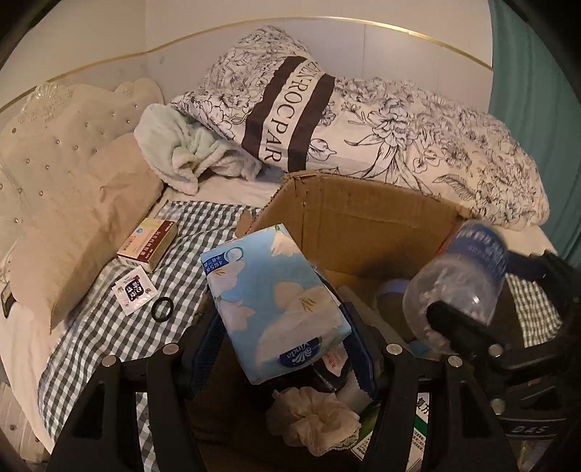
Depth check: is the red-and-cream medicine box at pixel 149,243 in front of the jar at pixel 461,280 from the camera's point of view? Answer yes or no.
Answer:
No.
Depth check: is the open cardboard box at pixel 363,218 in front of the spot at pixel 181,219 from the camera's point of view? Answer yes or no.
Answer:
Yes.
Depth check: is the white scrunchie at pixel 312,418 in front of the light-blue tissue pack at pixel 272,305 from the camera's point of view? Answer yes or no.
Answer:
No.
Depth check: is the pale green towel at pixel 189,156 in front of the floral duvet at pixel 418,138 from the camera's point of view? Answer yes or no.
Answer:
No.
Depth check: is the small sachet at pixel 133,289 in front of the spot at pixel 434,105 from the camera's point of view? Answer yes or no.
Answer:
Yes.
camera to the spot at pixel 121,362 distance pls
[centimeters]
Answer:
It's 6.4 centimeters away.
